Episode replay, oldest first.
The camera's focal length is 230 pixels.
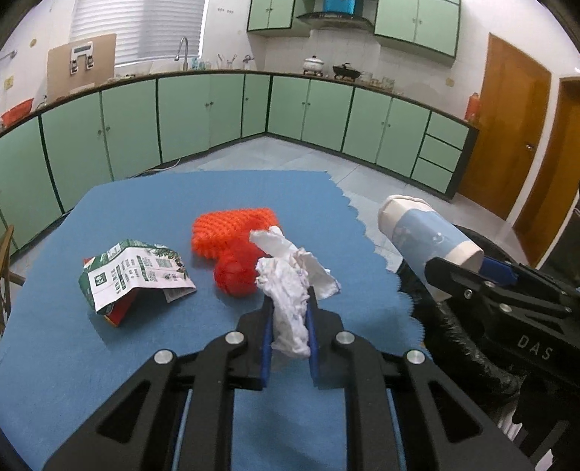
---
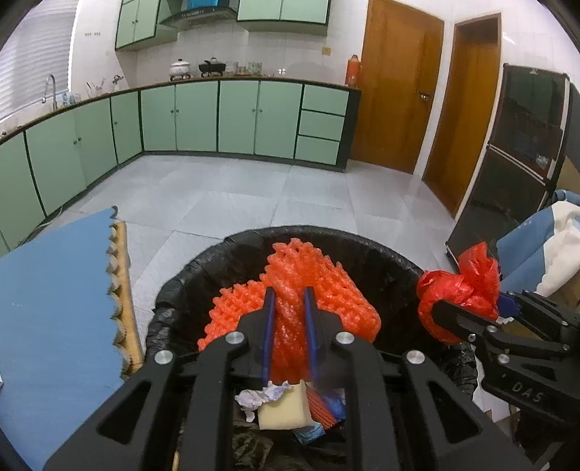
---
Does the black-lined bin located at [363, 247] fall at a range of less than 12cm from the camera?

No.

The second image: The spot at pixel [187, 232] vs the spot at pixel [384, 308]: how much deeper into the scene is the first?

81.5cm.

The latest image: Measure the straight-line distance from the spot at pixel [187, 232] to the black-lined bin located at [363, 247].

103.3cm.

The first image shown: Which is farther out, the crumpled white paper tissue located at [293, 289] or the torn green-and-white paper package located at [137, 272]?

The torn green-and-white paper package.

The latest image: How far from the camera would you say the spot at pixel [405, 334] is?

27.5cm.

